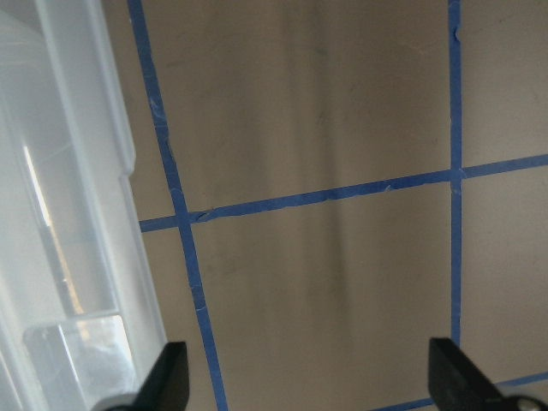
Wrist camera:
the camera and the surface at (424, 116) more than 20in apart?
No.
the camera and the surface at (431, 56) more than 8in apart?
Yes.
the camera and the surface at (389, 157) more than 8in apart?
Yes.
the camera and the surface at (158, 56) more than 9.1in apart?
Yes.
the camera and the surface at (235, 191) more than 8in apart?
Yes.
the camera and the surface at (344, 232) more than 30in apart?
No.
